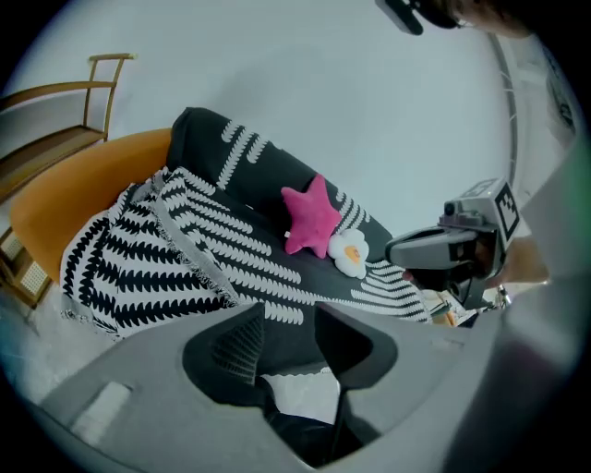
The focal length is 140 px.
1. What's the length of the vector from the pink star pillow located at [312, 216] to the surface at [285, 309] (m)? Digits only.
0.325
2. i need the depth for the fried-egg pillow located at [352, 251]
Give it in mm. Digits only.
708
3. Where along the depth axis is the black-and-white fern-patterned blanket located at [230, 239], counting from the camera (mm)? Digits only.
388
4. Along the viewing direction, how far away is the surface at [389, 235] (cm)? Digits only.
92.1
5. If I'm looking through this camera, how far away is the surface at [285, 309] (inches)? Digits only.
13.6
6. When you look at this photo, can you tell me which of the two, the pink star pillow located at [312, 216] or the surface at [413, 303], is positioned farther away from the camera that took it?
surface at [413, 303]
